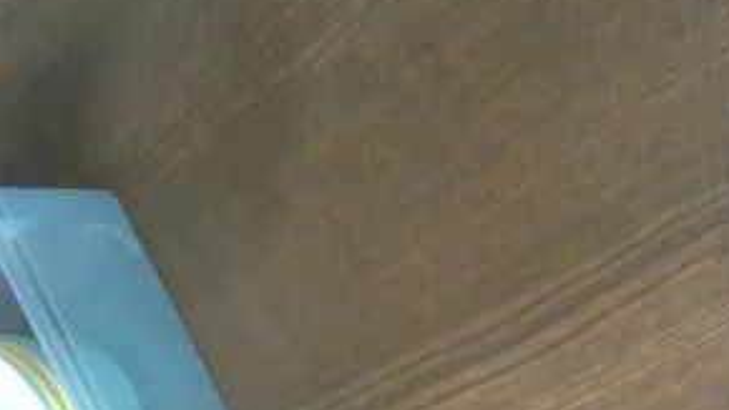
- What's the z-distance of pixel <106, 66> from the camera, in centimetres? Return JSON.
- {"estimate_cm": 45.8}
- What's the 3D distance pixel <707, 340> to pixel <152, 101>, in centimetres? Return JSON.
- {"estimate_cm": 30.2}
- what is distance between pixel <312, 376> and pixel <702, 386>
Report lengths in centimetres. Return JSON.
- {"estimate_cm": 18.8}
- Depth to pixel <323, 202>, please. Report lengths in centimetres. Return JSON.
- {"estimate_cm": 40.4}
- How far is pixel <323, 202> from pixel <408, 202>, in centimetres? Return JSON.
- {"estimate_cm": 4.6}
